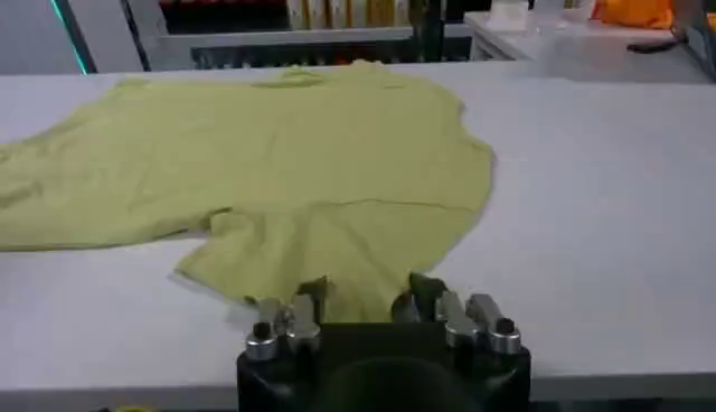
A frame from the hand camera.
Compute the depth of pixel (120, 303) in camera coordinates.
About 0.199 meters from the camera.
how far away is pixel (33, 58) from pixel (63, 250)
roughly 2.401 meters
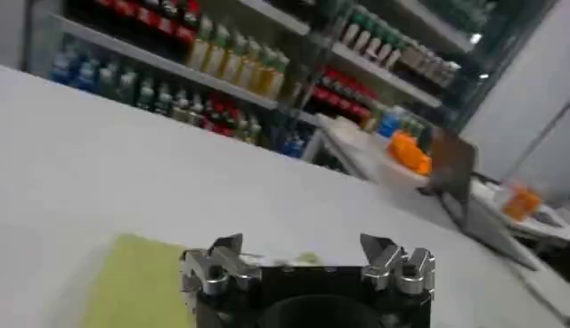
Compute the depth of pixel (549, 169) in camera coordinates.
About 2.995 meters from the camera.
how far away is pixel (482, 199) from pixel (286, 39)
roughly 1.277 meters
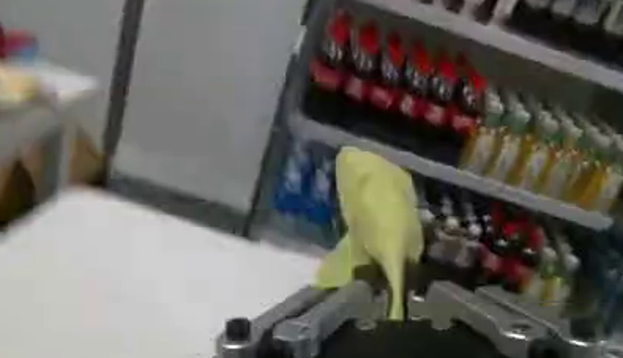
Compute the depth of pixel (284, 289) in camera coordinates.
About 0.586 meters from the camera.
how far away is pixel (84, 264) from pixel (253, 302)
roughly 0.169 meters
